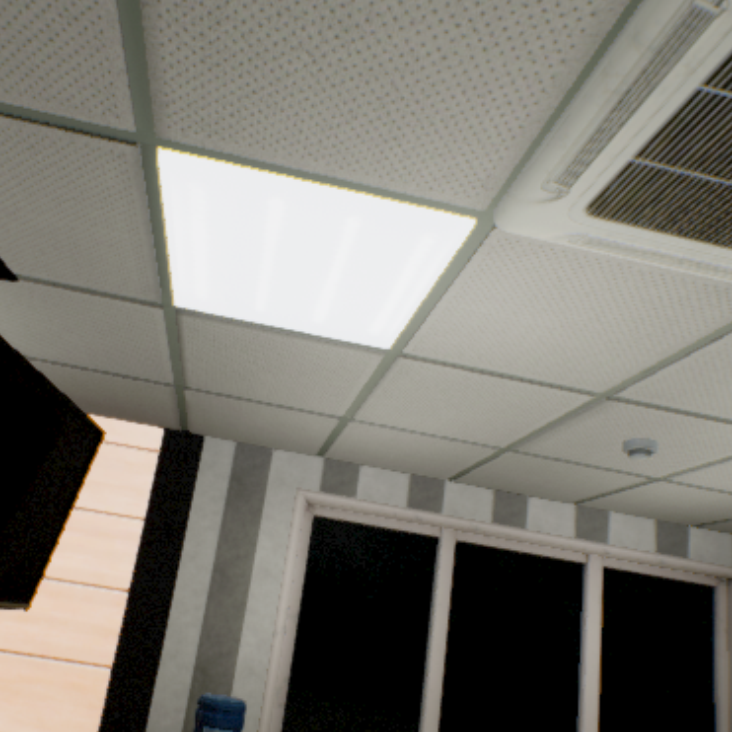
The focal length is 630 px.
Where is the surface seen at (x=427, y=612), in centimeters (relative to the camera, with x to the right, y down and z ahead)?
(45, 187, 461)

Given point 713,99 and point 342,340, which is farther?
point 342,340

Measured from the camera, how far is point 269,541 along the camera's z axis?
171 inches

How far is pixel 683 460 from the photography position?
374 centimetres

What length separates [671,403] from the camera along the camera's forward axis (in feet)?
9.96

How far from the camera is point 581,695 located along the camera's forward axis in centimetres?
462

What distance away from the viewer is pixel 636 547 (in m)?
5.02

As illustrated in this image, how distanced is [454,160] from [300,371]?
1617mm

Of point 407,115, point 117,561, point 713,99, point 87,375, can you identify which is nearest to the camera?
point 713,99

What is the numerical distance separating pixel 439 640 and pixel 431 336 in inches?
110

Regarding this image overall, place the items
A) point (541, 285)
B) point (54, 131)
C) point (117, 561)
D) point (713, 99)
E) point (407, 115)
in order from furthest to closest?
1. point (117, 561)
2. point (541, 285)
3. point (54, 131)
4. point (407, 115)
5. point (713, 99)

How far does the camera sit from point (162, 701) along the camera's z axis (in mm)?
3783

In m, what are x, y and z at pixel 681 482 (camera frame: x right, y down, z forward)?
(1.96, 0.77, 4.17)

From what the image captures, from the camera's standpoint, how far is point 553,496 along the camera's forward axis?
483 centimetres

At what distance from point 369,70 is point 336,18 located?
0.14m

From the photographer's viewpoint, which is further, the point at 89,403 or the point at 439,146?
the point at 89,403

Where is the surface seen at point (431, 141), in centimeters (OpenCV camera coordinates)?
(15, -55, 172)

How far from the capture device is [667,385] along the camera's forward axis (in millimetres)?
2871

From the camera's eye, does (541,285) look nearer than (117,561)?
Yes

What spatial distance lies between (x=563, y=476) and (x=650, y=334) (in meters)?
2.04

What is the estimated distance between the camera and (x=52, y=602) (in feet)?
12.6

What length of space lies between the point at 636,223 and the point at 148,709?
3.84 m

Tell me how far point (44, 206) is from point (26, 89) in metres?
0.53
